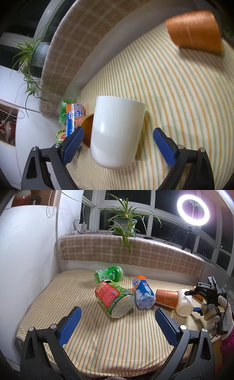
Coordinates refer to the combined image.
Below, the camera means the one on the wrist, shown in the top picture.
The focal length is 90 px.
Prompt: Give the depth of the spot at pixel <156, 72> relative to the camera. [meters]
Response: 0.144m

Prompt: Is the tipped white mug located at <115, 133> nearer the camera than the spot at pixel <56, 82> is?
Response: yes

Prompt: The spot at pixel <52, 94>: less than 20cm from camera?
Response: no

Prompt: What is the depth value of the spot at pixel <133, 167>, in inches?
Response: 5.1in

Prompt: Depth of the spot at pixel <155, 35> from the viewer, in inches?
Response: 6.2in

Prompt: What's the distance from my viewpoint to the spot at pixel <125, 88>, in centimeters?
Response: 19.0cm

